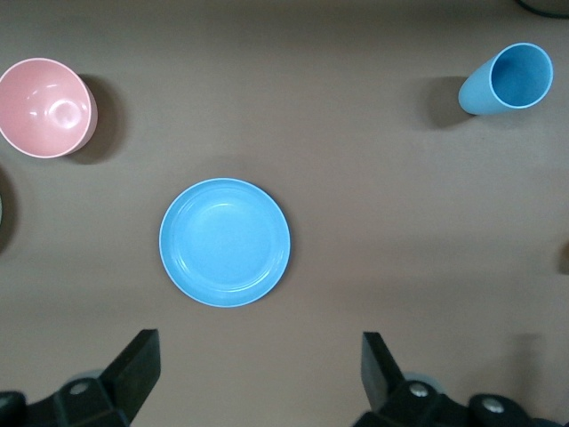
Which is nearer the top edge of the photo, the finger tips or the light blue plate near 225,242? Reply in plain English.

The light blue plate near 225,242 is closer to the top edge than the finger tips.

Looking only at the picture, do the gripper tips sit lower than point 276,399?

Nope.

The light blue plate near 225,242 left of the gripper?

yep

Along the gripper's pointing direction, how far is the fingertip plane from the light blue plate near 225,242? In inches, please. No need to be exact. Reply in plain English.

Projected onto the approach axis, the distance from the fingertips to the light blue plate near 225,242 comes to 15 inches.

